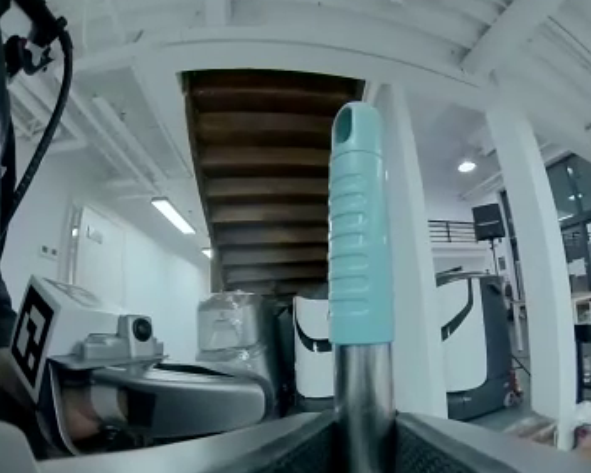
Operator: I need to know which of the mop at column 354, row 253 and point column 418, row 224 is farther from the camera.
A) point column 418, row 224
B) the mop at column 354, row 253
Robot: A)
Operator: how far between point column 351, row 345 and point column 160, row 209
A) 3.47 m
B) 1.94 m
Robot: A)
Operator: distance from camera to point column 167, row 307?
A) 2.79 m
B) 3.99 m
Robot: B)
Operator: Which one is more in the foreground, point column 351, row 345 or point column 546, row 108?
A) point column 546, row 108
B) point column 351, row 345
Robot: B)
